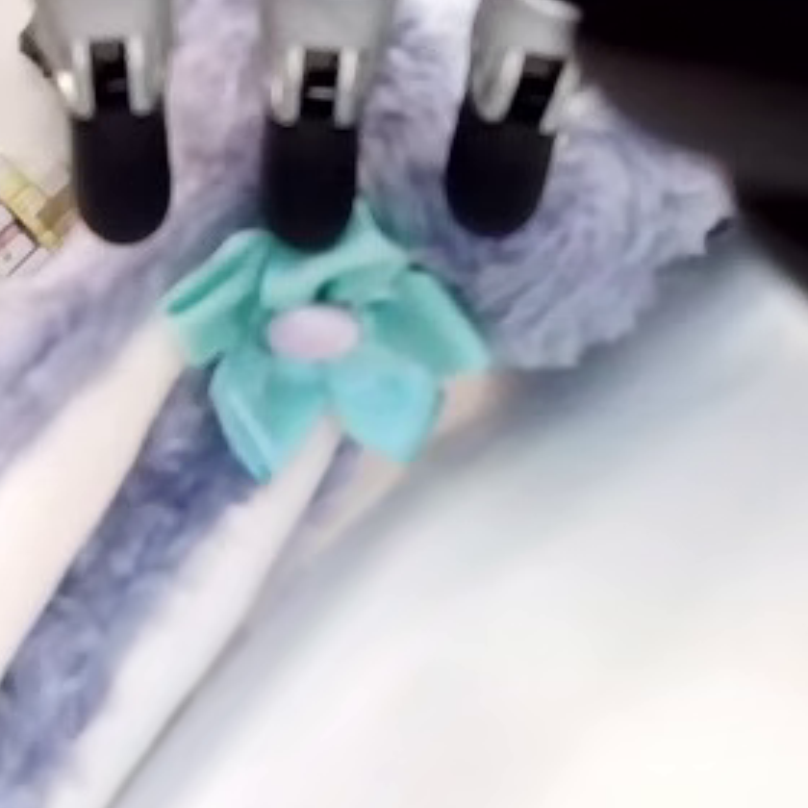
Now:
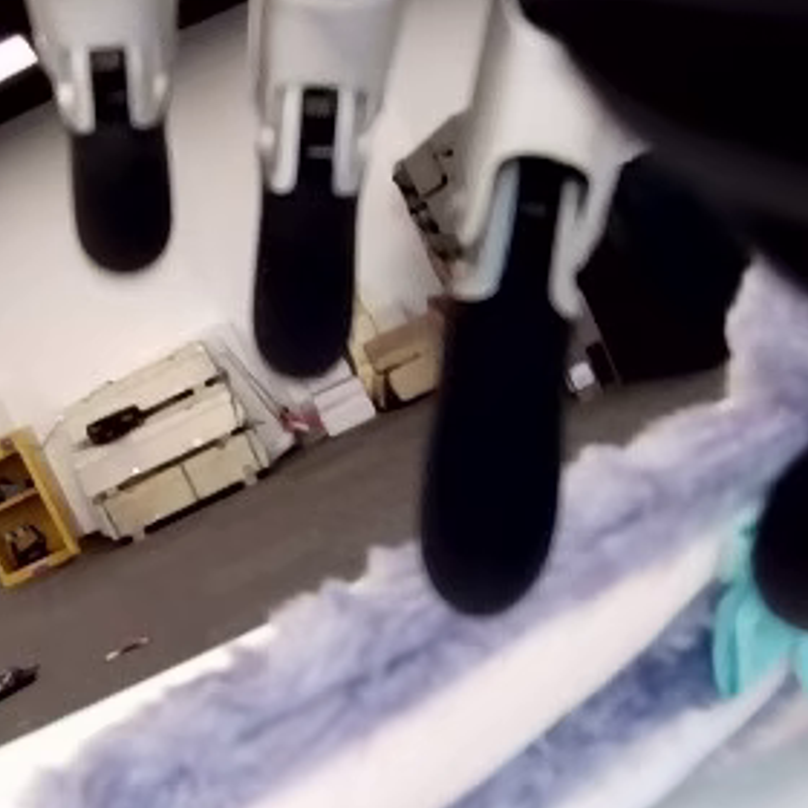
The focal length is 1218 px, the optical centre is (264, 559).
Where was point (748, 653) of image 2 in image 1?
[261, 426]
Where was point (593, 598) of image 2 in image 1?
[35, 440]
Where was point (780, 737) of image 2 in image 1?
[371, 496]
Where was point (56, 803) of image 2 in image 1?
out of view
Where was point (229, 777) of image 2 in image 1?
out of view
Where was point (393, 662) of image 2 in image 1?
out of view
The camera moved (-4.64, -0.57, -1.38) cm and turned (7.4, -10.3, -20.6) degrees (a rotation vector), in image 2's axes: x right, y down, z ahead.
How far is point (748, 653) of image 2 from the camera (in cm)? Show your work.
Same point in image 1: (261, 426)
Lens distortion: too large to triangulate
Depth ≈ 18.9 cm
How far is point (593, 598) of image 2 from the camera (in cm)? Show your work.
Same point in image 1: (35, 440)
Lens distortion: too large to triangulate
Depth ≈ 17.2 cm
